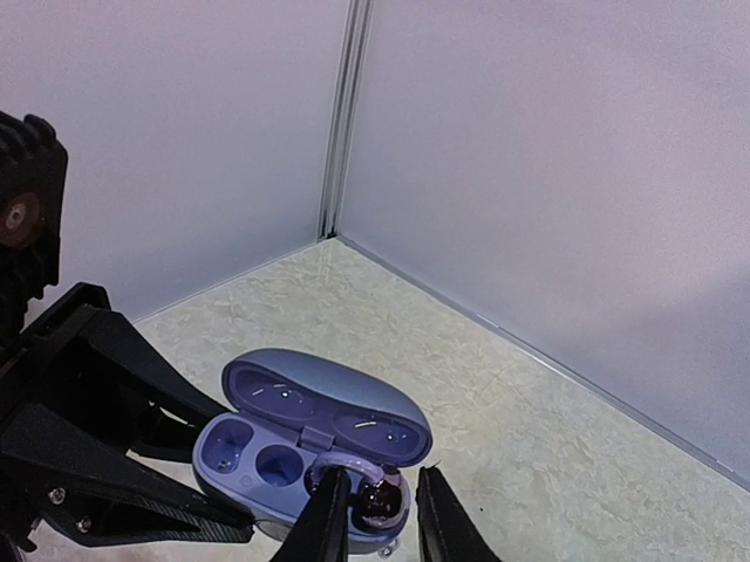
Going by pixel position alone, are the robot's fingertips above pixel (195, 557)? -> Yes.
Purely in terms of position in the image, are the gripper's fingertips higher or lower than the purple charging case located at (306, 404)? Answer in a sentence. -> The gripper's fingertips are lower in the image.
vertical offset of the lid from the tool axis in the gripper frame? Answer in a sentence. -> That's 1.1 centimeters up, gripper frame.
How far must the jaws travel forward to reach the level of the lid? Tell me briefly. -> Roughly 1.8 centimeters ahead of the tips.
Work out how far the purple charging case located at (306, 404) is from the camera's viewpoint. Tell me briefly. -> 10.9 centimeters from the camera.
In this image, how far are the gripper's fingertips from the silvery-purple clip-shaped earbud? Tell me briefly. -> Close to 0.6 centimeters.
